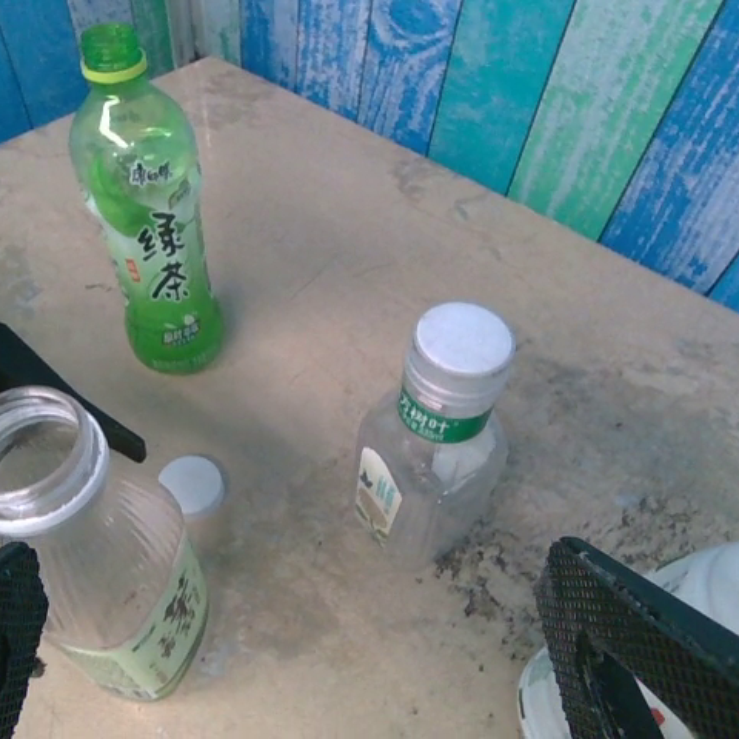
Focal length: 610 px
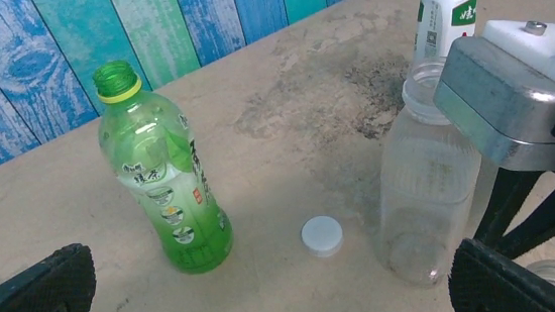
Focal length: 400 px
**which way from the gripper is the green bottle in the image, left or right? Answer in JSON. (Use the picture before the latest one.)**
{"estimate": "left"}

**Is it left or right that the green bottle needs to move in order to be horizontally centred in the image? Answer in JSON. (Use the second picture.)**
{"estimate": "right"}

